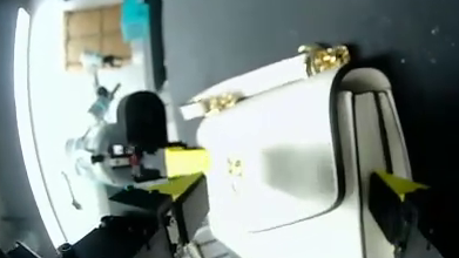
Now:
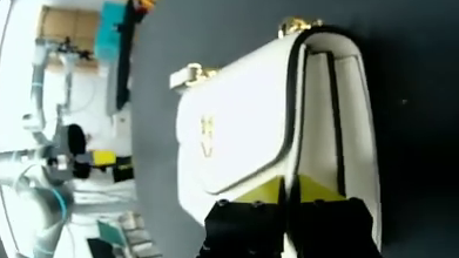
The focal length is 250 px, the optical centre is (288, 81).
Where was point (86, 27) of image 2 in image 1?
[113, 20]
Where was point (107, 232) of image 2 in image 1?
hidden
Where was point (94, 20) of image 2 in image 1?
[120, 11]
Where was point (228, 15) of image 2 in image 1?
out of view
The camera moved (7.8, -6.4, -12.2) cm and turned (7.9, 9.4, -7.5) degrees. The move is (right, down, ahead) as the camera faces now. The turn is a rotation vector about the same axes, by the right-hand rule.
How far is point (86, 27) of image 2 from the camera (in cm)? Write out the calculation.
Same point in image 1: (113, 20)
Lens distortion: too large to triangulate
Depth: about 240.2 cm
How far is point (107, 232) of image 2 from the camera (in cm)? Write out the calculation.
Same point in image 1: hidden, so can't triangulate
Depth: about 132.4 cm
